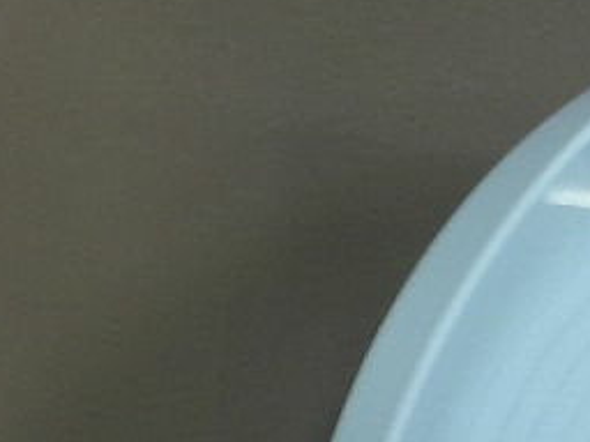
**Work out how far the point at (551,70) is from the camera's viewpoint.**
8.7 in

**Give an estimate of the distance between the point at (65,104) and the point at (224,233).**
1.5 in

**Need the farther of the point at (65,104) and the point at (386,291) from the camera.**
the point at (386,291)

